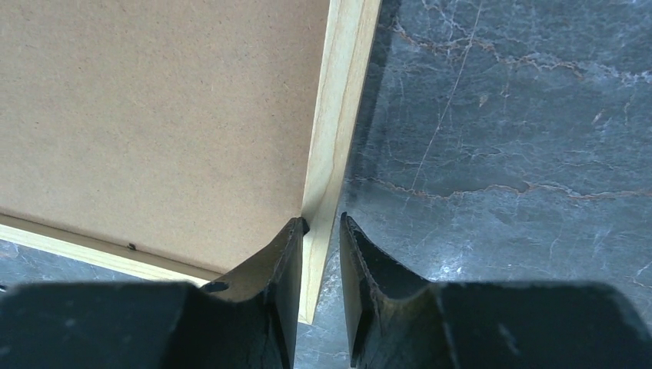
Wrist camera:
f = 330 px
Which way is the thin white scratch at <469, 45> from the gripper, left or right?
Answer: right
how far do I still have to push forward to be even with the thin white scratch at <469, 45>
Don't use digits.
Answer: three centimetres
